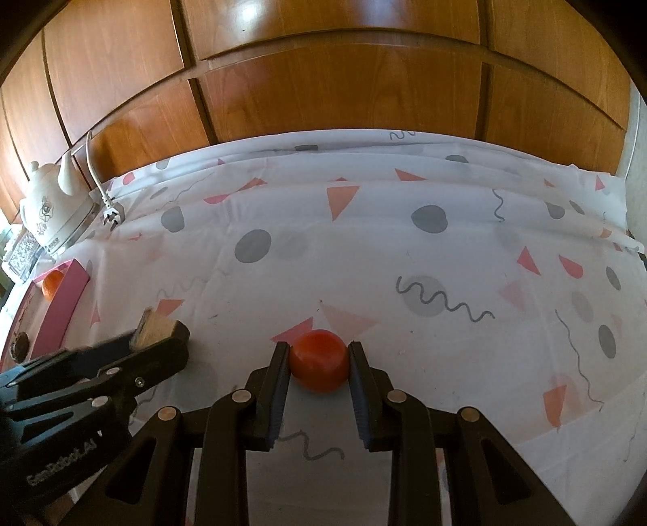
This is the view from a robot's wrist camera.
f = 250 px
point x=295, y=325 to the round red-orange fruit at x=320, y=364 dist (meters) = 0.042
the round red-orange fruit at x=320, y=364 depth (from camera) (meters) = 0.105
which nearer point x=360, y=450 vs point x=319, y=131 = point x=360, y=450
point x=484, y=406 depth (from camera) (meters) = 0.095
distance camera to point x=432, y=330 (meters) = 0.129
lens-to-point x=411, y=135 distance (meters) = 0.253
